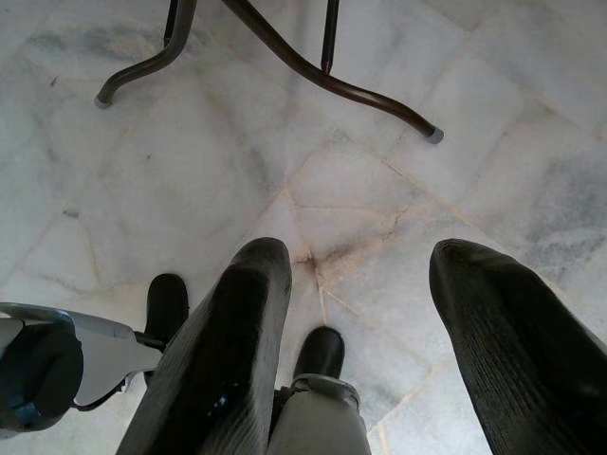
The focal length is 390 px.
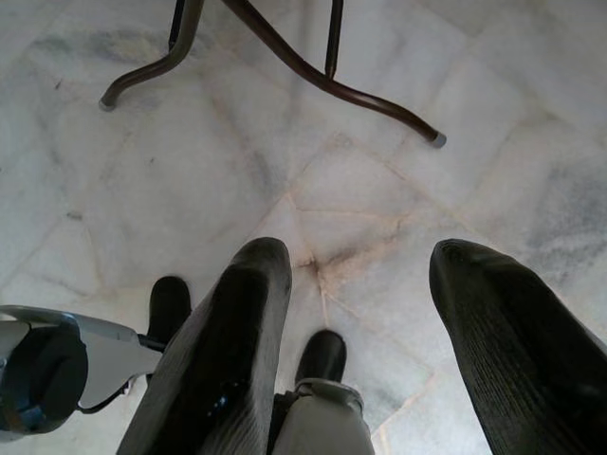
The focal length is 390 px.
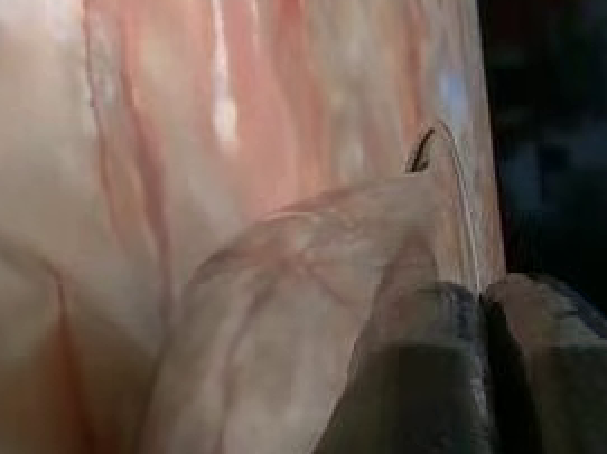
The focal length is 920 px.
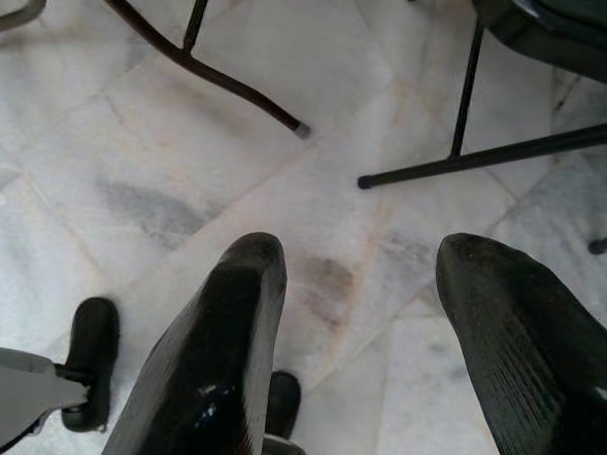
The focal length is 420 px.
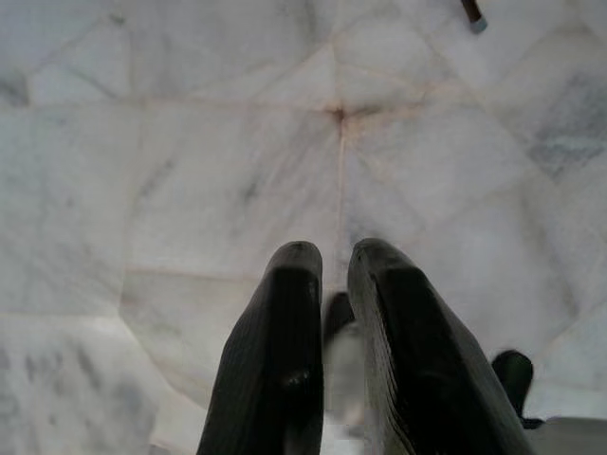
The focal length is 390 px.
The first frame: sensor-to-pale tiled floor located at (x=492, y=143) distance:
669 millimetres
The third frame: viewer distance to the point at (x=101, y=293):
156 millimetres
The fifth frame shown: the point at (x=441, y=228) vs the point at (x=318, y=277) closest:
the point at (x=318, y=277)
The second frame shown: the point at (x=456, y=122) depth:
682 millimetres
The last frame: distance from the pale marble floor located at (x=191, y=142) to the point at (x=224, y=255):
218 millimetres
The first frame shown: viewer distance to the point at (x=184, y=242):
695 millimetres
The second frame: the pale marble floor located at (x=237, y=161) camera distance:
713 millimetres
